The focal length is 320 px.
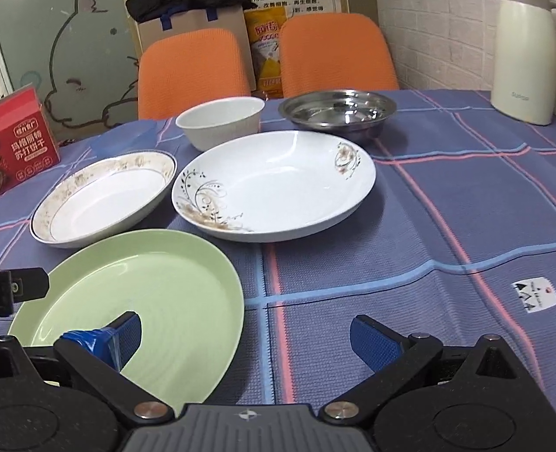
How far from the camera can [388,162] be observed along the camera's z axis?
33.8 centimetres

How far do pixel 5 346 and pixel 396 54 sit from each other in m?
1.419

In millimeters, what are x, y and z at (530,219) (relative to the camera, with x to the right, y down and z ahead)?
(235, -8, 237)

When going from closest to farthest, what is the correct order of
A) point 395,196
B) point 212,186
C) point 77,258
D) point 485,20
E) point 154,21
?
point 77,258 → point 395,196 → point 212,186 → point 485,20 → point 154,21

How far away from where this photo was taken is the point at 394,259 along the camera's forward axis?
0.734 feet

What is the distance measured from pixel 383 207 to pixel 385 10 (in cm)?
126.8

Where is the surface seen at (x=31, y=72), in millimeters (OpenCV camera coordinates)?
(-1268, -830, 1214)

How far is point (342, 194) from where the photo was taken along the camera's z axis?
0.286 m

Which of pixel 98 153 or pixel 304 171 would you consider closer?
pixel 304 171

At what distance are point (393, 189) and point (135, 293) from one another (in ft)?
0.793

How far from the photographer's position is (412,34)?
953mm

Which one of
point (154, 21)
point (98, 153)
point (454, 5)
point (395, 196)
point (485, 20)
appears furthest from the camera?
point (154, 21)

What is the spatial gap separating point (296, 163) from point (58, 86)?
5.334 ft

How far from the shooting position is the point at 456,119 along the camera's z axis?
42.7cm

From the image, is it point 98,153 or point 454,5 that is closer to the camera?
point 98,153

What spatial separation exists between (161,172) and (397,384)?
0.339 m

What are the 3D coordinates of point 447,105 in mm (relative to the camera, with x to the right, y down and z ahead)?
(296, -208, 484)

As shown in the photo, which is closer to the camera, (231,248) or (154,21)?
(231,248)

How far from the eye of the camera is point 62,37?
45.20 inches

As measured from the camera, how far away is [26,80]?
4.036 feet

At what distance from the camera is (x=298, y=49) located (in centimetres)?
89.6

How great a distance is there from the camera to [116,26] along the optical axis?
3.849 feet

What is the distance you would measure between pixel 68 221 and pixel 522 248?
44.4cm
